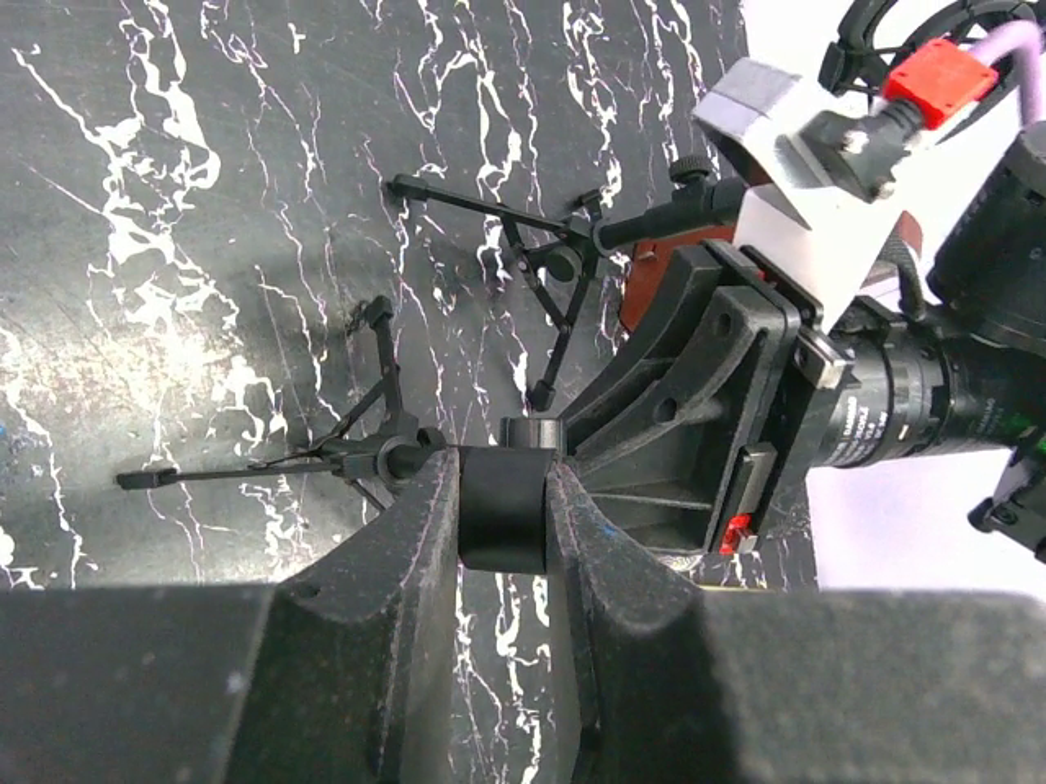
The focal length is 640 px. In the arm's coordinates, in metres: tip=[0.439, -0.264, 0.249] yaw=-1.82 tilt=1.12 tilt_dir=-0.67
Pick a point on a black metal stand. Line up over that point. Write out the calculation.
Black metal stand: at (389, 456)
Going straight down, the gripper lands at: (214, 462)
Offset right in the image ≈ 0.048 m
Offset up in the image ≈ 0.004 m
Image right, in the arm's axes = (cos(yaw), sin(yaw)) = (cos(-1.82), sin(-1.82)) = (-0.247, -0.969)
Image up, in the arm's axes = (-sin(yaw), cos(yaw)) = (0.969, -0.247)
Move = offset right × image right + offset up × image up = 0.048 × (-0.247, -0.969) + 0.004 × (0.969, -0.247) = (-0.008, -0.048) m
Goal = tip + move = (0.439, -0.264) + (-0.008, -0.048) = (0.431, -0.312) m
Length of the move = √((-0.008)² + (-0.048)²) = 0.049 m
Lined up to begin with (within 0.02 m)? 0.049 ≥ 0.02, so no
